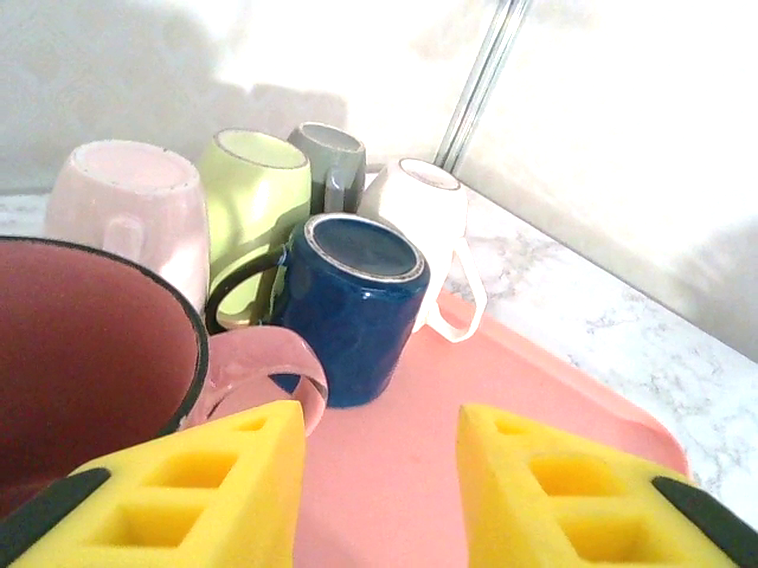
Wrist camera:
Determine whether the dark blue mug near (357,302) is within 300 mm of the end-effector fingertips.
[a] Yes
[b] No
a
